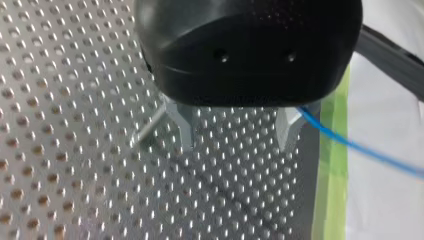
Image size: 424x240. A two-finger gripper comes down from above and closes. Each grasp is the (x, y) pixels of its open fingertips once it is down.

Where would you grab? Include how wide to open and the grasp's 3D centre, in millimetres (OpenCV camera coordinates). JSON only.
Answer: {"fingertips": [[343, 133], [344, 159]], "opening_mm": 37, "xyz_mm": [176, 23, 417]}

